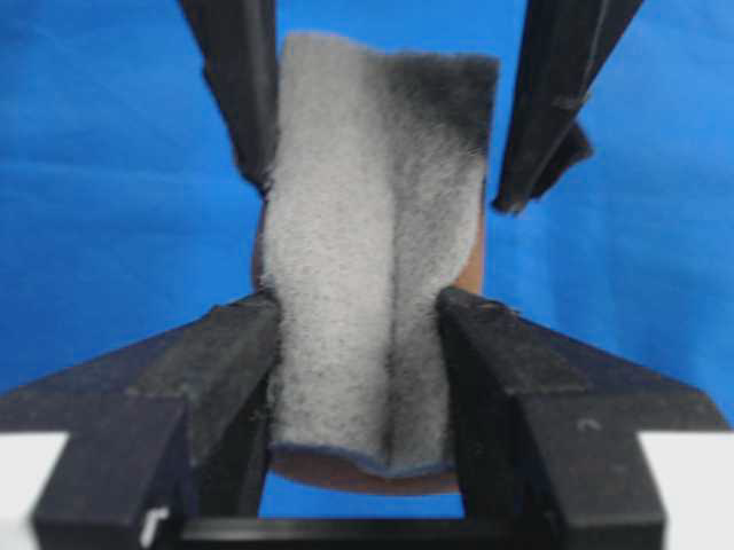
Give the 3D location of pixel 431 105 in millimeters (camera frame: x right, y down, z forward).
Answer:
(17, -36, 160)

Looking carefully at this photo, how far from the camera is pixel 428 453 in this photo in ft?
0.46

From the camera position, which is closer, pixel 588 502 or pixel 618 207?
pixel 588 502

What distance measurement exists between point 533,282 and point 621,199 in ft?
0.19

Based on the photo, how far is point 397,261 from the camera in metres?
0.15

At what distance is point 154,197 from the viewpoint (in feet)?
1.04

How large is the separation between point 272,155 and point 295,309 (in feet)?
0.11

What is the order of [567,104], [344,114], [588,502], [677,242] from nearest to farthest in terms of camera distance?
[588,502] < [567,104] < [344,114] < [677,242]

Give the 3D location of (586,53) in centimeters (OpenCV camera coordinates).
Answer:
(4.0, -3.7, 12.6)

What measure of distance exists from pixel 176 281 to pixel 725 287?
23.2 cm

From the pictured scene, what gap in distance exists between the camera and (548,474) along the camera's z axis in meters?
0.07

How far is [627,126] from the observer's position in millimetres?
336

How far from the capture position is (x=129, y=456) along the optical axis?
73 millimetres

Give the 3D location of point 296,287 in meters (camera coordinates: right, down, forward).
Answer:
(-0.011, 0.003, 0.143)

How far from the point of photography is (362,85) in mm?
161

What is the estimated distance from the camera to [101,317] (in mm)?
298

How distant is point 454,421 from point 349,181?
0.175 ft

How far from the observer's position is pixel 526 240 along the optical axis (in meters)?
0.32

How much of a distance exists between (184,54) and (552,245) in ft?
0.62

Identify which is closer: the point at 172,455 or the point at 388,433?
the point at 172,455

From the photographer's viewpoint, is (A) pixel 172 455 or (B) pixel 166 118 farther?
(B) pixel 166 118

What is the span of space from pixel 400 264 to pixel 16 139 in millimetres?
241

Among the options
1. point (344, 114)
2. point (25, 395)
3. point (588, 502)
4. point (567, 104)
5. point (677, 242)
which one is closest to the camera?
point (588, 502)
